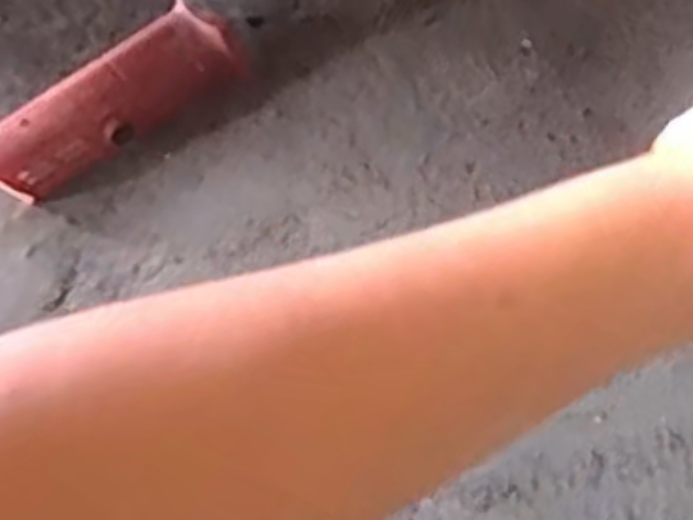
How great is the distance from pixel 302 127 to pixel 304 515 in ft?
2.05

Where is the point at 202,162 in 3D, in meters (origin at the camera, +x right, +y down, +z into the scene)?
(-0.105, -0.073, 0.895)

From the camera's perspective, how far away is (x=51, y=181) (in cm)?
86.9

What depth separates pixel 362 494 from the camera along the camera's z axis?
299mm

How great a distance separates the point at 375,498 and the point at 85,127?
60.9cm

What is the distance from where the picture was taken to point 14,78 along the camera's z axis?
0.97 metres

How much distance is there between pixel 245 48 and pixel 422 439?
61.5 centimetres

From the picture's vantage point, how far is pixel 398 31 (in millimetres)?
916

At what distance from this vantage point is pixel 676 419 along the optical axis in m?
0.70

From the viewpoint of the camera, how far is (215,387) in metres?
0.28

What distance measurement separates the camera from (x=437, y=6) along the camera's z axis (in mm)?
928

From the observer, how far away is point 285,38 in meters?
0.96

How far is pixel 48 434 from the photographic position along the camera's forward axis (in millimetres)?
272

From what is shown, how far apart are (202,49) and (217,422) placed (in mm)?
620

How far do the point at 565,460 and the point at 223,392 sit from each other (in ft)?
1.53

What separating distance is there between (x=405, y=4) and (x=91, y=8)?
0.26 meters

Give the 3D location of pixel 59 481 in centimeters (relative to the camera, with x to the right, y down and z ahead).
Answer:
(-6.5, 5.2, 27.5)

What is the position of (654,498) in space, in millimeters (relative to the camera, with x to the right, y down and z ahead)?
(194, 151, 679)
